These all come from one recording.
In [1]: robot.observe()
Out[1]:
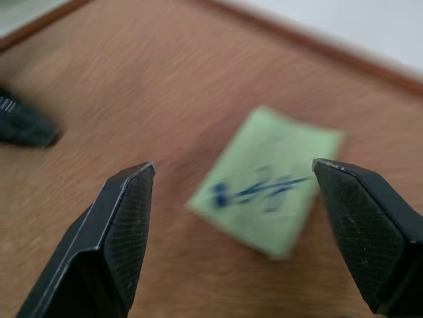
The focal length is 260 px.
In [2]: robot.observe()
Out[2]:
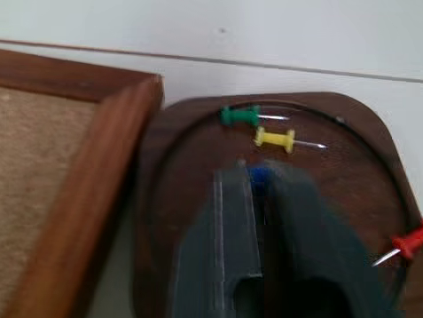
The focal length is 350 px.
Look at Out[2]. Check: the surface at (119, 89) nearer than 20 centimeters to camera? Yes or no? Yes.
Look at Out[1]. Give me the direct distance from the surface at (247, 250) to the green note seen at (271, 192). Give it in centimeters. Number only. 3.1
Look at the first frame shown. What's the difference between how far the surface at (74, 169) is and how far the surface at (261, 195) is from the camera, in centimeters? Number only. 2.2
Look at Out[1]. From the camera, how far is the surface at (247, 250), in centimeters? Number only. 11.7
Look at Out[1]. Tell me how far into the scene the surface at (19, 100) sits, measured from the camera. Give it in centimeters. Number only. 16.0
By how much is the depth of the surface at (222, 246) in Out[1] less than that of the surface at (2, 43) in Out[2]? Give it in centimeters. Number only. 3.8
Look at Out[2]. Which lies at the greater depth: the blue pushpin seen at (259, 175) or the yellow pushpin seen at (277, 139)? yellow pushpin
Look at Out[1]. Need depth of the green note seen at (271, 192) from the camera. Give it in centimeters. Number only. 13.0
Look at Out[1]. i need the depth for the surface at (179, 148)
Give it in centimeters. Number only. 15.1
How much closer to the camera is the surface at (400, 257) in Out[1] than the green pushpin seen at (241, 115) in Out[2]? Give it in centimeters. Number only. 7.6
